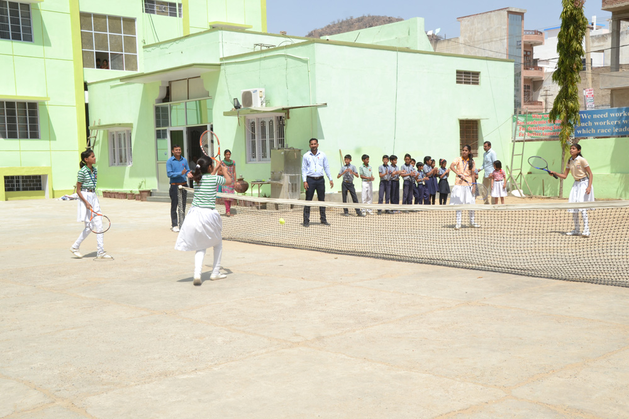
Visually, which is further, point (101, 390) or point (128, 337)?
point (128, 337)

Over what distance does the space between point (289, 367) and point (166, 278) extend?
4419 millimetres

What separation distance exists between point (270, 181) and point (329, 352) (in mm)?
14462

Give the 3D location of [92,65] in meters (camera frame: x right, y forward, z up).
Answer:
(-10.41, 30.66, 6.79)

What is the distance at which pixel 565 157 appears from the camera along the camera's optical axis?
77.2 ft

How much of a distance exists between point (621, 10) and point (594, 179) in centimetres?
971

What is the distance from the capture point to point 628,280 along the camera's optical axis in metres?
8.19

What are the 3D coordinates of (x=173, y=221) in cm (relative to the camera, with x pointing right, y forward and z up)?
(-325, 1501, -27)

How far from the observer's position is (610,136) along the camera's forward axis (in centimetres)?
2273

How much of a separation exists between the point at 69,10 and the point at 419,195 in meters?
19.5

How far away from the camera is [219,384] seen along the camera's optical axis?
4684 mm

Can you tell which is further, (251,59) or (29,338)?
(251,59)

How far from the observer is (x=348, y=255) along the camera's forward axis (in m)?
11.0

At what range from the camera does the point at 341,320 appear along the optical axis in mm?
6484

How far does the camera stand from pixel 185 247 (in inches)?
334

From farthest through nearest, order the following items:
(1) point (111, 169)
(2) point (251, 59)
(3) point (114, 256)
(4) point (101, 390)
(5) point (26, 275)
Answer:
(1) point (111, 169) → (2) point (251, 59) → (3) point (114, 256) → (5) point (26, 275) → (4) point (101, 390)

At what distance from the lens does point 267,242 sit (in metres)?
12.9

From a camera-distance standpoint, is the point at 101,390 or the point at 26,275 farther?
the point at 26,275

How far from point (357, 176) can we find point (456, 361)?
12.7m

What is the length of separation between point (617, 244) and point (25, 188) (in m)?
25.2

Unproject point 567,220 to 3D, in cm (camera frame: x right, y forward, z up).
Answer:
(585, 1512, -25)

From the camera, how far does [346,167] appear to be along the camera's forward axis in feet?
57.5

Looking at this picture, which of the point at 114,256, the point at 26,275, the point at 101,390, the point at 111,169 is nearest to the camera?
the point at 101,390
